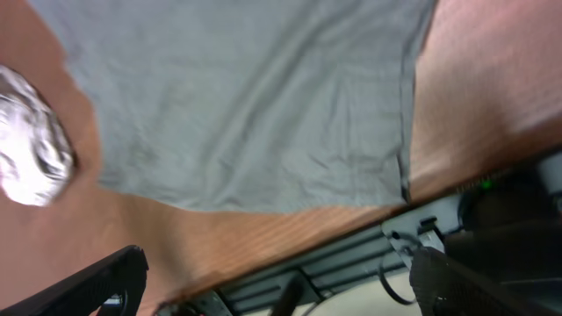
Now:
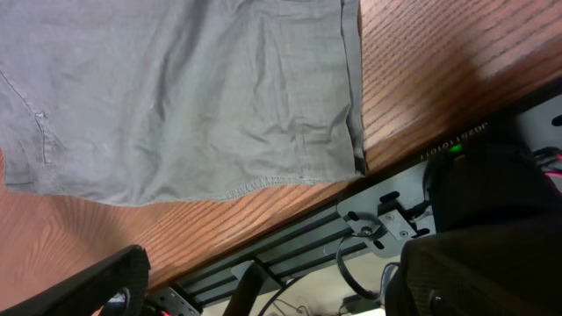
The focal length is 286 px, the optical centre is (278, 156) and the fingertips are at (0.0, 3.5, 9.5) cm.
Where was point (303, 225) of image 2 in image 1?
[348, 241]
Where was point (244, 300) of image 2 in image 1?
[284, 309]
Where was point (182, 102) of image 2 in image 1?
[263, 129]
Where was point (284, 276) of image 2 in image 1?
[324, 289]
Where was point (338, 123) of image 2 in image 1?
[390, 157]
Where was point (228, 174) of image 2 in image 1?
[290, 191]
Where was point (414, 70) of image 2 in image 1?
[454, 123]
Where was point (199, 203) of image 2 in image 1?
[258, 215]
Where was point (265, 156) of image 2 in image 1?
[324, 179]
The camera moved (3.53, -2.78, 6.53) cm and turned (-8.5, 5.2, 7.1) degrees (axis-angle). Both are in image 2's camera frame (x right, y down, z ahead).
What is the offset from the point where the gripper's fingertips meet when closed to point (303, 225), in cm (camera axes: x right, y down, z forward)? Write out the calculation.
In image 1: (348, 241)
Lens distortion: small
Corrected for the turn = (348, 241) rotated by (8.5, -5.2, -7.1) degrees = (326, 188)
Parallax in y = 188 - 225 = -37 px
Pixels from centre = 188 - 156 = 32 px
Depth = (focal length · move down - pixels from centre · move ahead) / parallax = (286 · (-2.78) - 32 · 6.53) / (-37) = (-795.08 - 208.96) / (-37) = -1004.04 / (-37) = 27.1 cm
Right of the camera = (x - centre x) · depth / focal length = (303 - 278) · 27.1 / 286 = 2.4 cm
Down from the camera = (y - centre y) · depth / focal length = (225 - 156) · 27.1 / 286 = 6.5 cm
From the fingertips = (right, down, depth) - fingertips = (2.4, 6.5, 27.1) - (0.0, 3.5, 9.5) = (2.4, 3.0, 17.6) cm
Is that point where the fingertips would close? no
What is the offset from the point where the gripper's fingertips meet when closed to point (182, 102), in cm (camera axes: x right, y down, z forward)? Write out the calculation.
In image 1: (263, 129)
Lens distortion: small
Corrected for the turn = (263, 129) rotated by (8.5, -5.2, -7.1) degrees = (230, 89)
Parallax in x = 230 - 182 = 48 px
Pixels from centre = 230 - 278 = -48 px
Depth = (focal length · move right - pixels from centre · move ahead) / parallax = (286 · 3.53 - (-48) · 6.53) / 48 = (1009.58 - (-313.44)) / 48 = 1323.02 / 48 = 27.6 cm
Right of the camera = (x - centre x) · depth / focal length = (182 - 278) · 27.6 / 286 = -9.3 cm
Down from the camera = (y - centre y) · depth / focal length = (102 - 156) · 27.6 / 286 = -5.2 cm
From the fingertips = (right, down, depth) - fingertips = (-9.3, -5.2, 27.6) - (0.0, 3.5, 9.5) = (-9.3, -8.7, 18.1) cm
Is that point where the fingertips would close? no
